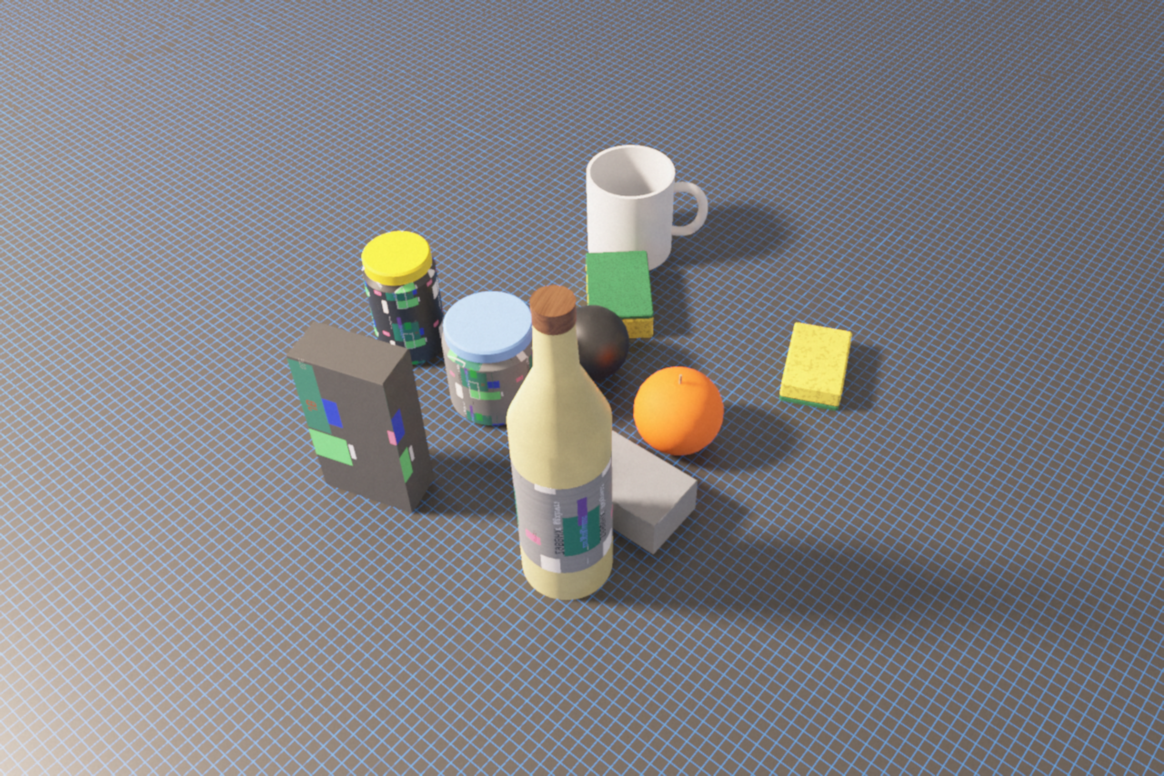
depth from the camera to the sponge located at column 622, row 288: 1.123 metres
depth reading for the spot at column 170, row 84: 1.457 metres
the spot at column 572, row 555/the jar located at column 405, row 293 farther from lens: The jar located at column 405, row 293
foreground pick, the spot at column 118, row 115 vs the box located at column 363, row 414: The box located at column 363, row 414
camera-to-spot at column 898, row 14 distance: 1.538 metres
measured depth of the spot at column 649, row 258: 1.178 metres
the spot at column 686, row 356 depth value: 1.102 metres
